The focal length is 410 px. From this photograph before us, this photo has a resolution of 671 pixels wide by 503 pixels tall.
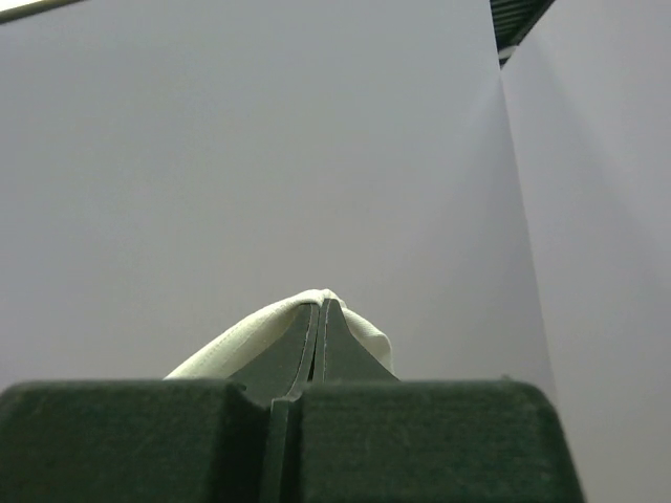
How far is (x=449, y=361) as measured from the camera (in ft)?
2.52

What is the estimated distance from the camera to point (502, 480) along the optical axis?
1.13 inches

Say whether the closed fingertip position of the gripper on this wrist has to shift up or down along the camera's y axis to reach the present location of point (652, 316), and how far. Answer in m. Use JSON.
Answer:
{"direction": "down", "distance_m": 0.059}

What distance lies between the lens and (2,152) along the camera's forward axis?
0.76 metres

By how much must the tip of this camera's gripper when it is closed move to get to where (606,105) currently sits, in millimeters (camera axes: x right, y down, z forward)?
(363, -217, 392)

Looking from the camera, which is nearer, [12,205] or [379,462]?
[379,462]

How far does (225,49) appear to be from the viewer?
0.75 metres

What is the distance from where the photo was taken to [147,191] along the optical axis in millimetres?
758

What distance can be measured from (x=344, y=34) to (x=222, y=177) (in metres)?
0.34

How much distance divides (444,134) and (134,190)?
0.58 m

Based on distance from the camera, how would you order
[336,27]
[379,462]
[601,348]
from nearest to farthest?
[379,462] < [601,348] < [336,27]

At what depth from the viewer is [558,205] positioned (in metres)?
0.68

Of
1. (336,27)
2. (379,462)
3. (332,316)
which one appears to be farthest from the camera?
(336,27)

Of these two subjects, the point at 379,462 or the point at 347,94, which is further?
the point at 347,94

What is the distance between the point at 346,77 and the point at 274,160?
0.665 ft

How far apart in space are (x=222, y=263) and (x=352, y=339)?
699 mm

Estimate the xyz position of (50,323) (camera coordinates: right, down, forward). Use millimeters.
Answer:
(-558, 135, 789)

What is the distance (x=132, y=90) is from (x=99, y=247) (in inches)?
11.77

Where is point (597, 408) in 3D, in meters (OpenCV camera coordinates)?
(0.404, 0.241, 0.635)

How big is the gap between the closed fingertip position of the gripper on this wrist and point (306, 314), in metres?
0.02

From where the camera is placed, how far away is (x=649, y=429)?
0.53 m

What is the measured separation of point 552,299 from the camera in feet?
2.41

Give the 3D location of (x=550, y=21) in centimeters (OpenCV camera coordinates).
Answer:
(33.2, -36.2, 63.4)

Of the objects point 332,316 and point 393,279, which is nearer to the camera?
point 332,316

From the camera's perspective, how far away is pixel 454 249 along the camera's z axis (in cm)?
75.5

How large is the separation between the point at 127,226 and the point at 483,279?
668 mm

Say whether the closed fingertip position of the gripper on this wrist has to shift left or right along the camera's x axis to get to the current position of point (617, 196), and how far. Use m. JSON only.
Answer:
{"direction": "right", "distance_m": 0.378}
